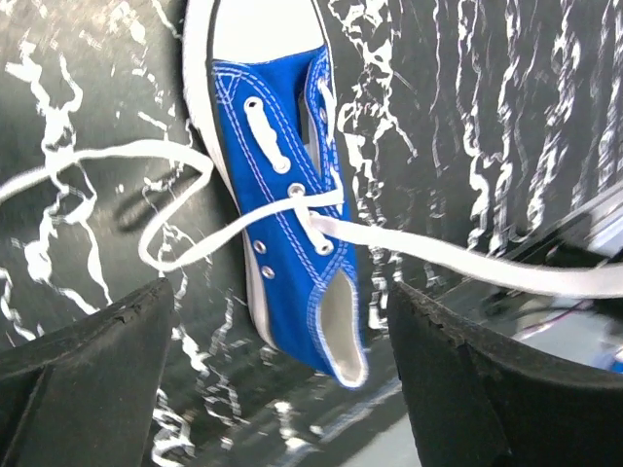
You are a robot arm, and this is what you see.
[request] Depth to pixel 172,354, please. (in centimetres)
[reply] Approximately 27.5 centimetres.
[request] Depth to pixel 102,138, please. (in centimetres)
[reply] Approximately 21.6 centimetres.
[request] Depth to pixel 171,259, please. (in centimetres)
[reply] Approximately 25.7 centimetres.
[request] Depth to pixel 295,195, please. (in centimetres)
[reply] Approximately 22.7 centimetres.
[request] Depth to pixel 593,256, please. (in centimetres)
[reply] Approximately 50.4 centimetres.
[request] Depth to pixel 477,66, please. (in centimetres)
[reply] Approximately 37.5 centimetres.
